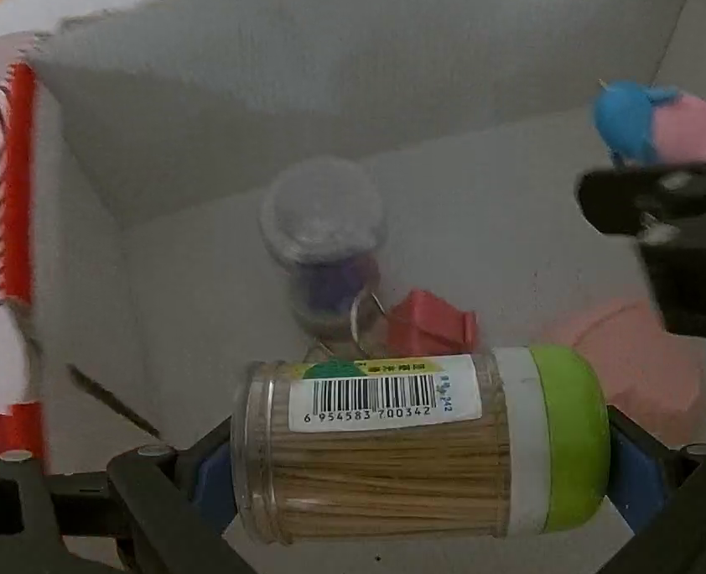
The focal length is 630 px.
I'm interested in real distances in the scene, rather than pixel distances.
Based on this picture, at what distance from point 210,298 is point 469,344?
0.354 feet

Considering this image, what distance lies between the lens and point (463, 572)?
0.206 m

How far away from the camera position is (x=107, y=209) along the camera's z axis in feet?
0.845

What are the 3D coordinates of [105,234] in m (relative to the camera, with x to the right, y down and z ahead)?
(-0.102, -0.020, 0.242)

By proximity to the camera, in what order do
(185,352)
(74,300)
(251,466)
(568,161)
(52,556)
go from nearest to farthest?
(52,556), (251,466), (74,300), (185,352), (568,161)

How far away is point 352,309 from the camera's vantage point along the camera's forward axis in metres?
0.234

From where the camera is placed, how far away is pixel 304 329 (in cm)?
25.0

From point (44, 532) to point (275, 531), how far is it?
0.186ft

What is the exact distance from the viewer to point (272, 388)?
12.6cm

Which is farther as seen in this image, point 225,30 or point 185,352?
point 185,352

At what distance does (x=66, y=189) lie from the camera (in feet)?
0.655

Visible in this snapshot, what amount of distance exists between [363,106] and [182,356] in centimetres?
12.8

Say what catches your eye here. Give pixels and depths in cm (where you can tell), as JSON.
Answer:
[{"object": "clear toothpick jar", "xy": [419, 446]}, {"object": "open cardboard box", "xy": [352, 43], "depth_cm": 22.9}]

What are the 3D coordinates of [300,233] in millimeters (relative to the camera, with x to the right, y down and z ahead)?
(-16, -16, 192)

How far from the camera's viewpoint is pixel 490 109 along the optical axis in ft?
0.919

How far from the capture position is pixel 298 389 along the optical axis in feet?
0.411

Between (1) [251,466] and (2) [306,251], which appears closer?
(1) [251,466]

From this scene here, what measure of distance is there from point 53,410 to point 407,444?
9.1cm
